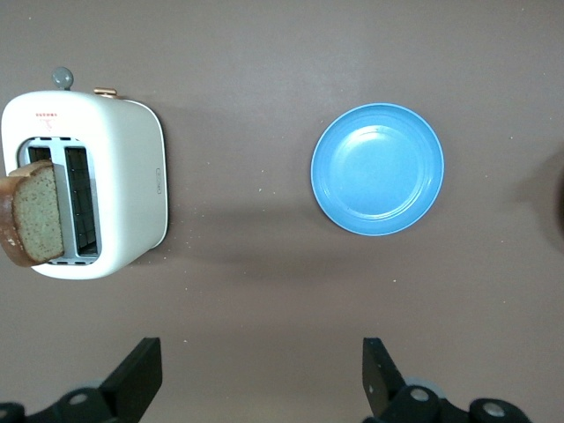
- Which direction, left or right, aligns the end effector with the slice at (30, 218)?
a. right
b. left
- b
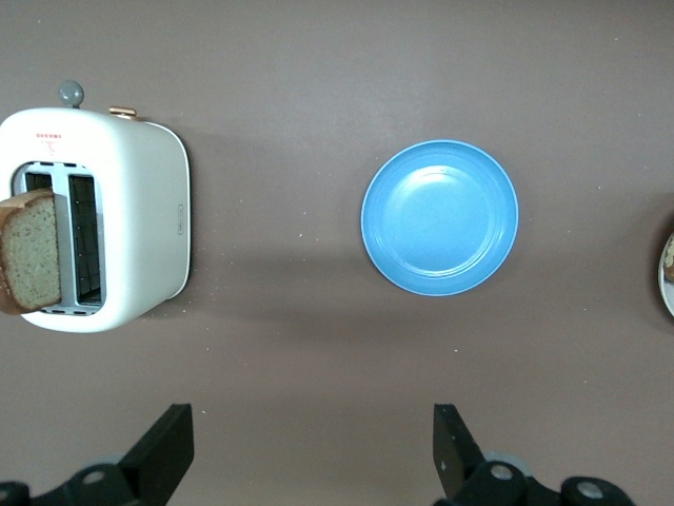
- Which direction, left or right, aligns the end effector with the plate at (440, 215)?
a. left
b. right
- b
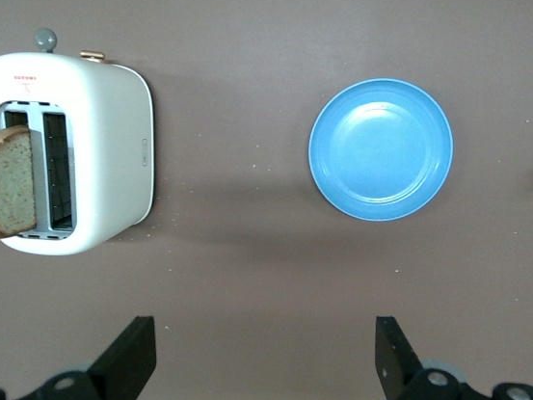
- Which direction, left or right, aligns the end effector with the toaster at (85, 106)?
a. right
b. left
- b
